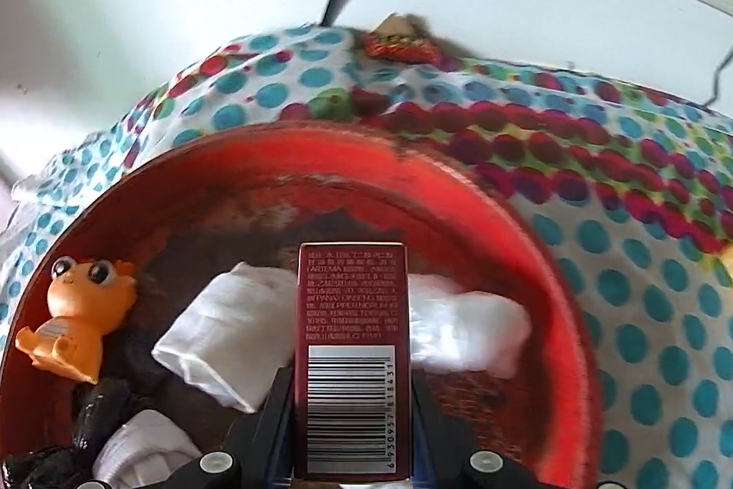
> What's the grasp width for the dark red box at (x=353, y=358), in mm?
That'd be about 27 mm.
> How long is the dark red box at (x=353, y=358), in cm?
I'd guess 6.0 cm.
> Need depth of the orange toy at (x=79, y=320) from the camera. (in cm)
19.8 cm, roughly.
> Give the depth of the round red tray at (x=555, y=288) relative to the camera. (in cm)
That's 18.9 cm.
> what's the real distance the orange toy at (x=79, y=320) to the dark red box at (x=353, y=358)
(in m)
Straight line: 0.178 m.
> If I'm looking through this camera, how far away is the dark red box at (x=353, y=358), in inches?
That's 3.9 in.
